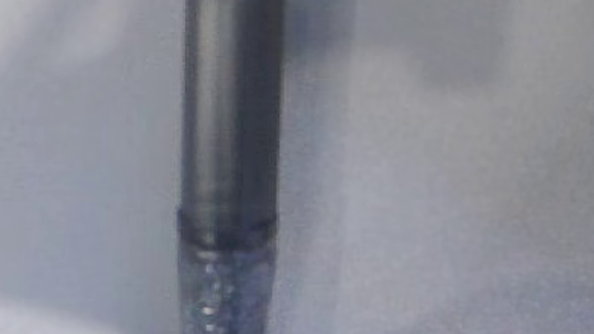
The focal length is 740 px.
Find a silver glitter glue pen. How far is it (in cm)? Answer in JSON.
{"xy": [234, 17], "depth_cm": 8.7}
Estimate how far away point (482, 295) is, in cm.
11.6
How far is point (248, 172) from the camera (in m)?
0.092
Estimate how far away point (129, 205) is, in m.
0.108
